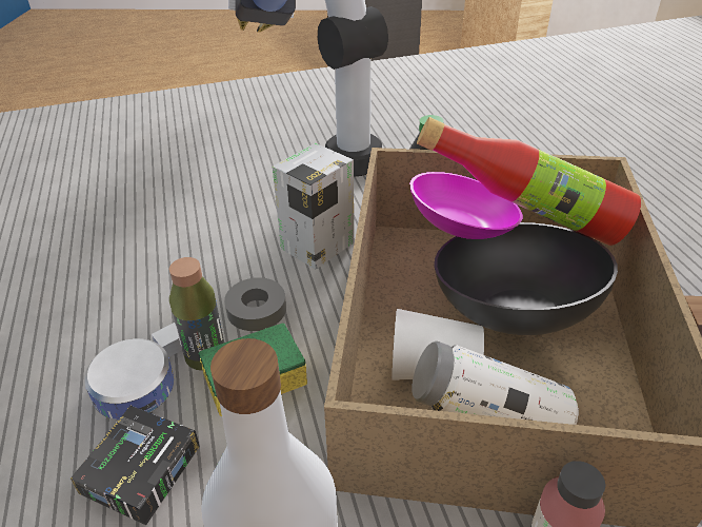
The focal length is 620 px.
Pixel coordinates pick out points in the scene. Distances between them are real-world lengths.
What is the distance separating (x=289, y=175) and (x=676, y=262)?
48.7cm

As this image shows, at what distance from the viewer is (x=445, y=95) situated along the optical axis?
45.84 inches

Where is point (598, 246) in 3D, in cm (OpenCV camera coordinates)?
(25.5, -1.8, 65.8)

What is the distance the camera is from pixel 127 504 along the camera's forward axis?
20.28 inches

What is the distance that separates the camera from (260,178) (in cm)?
95.4

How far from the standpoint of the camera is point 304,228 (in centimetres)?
75.6

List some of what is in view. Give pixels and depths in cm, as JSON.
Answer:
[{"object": "can", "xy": [129, 377], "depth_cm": 60.9}, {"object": "box", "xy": [136, 464], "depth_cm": 54.4}, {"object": "bottle", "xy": [539, 181], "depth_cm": 63.4}]

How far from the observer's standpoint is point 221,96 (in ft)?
3.88

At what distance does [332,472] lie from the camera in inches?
21.09

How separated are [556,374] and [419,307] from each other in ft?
0.54

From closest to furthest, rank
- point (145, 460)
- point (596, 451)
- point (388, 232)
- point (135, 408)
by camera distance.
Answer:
point (596, 451), point (145, 460), point (135, 408), point (388, 232)

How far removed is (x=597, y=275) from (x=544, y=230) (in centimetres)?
8.1

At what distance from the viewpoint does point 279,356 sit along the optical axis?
0.63 m

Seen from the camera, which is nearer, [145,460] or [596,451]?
[596,451]

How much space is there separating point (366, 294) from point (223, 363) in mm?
477

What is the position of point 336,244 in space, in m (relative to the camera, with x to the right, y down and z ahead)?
(-0.019, -0.025, 0.796)

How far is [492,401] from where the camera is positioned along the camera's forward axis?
0.53 meters

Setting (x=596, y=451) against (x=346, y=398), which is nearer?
(x=596, y=451)
